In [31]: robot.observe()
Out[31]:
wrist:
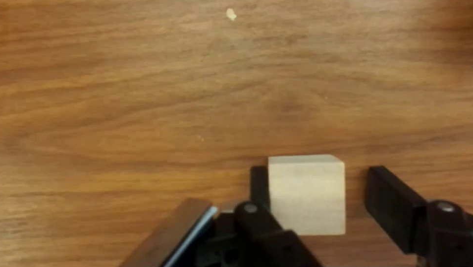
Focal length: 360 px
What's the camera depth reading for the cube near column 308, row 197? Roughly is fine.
approx. 153 mm
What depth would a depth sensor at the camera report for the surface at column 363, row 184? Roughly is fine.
approx. 179 mm
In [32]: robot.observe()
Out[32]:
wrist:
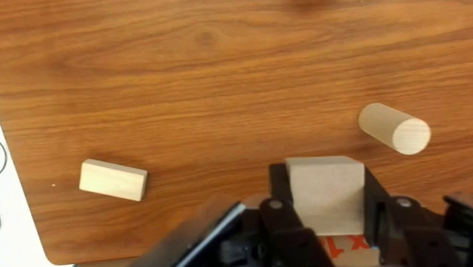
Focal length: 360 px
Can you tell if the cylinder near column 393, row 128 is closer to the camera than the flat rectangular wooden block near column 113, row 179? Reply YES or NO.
YES
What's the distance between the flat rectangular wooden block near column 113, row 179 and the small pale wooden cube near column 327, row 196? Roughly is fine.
approx. 275 mm
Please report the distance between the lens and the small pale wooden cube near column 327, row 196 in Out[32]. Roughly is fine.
approx. 154 mm
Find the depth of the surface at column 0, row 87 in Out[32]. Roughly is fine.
approx. 370 mm
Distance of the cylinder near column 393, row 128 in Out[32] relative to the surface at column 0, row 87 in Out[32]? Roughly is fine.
approx. 370 mm
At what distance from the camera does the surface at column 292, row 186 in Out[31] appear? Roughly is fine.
approx. 153 mm
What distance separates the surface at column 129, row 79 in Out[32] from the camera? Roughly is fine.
approx. 363 mm
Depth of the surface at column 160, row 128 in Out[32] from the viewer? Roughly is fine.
approx. 376 mm
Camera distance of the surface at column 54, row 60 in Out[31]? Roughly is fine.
approx. 194 mm
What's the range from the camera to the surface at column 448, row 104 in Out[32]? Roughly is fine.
approx. 354 mm
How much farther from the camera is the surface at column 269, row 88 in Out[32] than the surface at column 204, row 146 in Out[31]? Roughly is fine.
171 mm
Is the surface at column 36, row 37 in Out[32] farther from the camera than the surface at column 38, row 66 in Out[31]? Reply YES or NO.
YES
